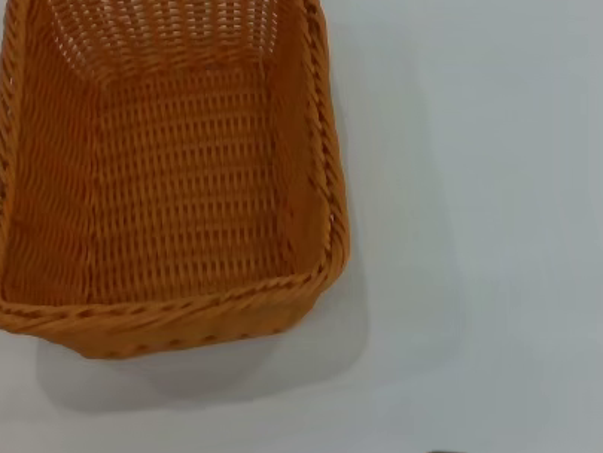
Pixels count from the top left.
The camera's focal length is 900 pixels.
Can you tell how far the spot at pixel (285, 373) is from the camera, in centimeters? 52.8
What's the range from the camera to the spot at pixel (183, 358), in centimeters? 53.9
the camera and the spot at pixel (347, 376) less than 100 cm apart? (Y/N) Y
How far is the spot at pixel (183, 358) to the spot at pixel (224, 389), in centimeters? 3.3
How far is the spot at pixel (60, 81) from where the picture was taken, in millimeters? 635
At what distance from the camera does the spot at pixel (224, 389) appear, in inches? 20.7
